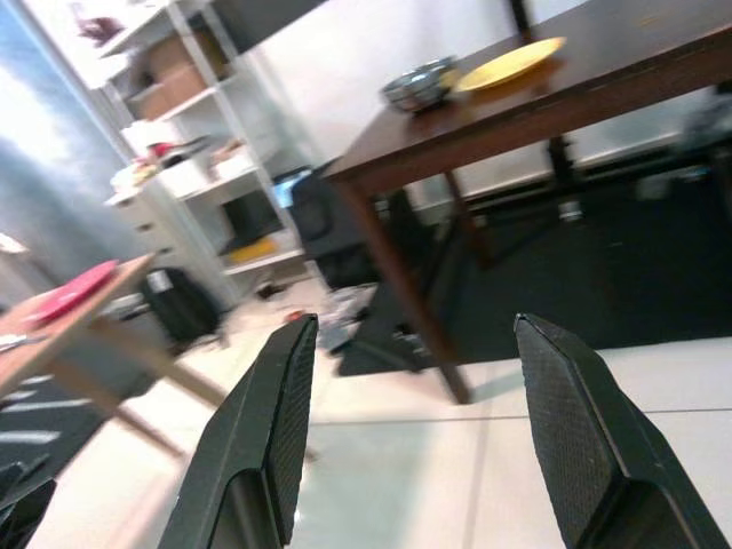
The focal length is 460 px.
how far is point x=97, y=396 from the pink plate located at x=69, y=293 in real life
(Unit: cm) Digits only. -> 39.6
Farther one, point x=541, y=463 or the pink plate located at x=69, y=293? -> pink plate located at x=69, y=293
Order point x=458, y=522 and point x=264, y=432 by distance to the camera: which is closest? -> point x=264, y=432
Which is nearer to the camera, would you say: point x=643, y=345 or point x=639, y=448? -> point x=639, y=448
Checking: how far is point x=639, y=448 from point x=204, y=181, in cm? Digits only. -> 195.2
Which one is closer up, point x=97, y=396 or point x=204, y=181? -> point x=97, y=396
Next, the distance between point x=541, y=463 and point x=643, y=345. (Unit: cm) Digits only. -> 103.9
